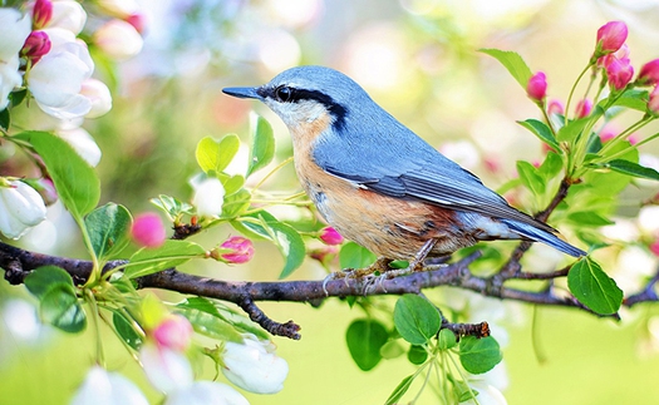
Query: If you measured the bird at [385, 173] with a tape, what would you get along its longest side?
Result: About 5.2 inches.
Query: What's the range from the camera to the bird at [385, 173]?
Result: About 14.8 inches.
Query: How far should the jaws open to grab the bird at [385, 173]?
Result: About 1.6 inches.
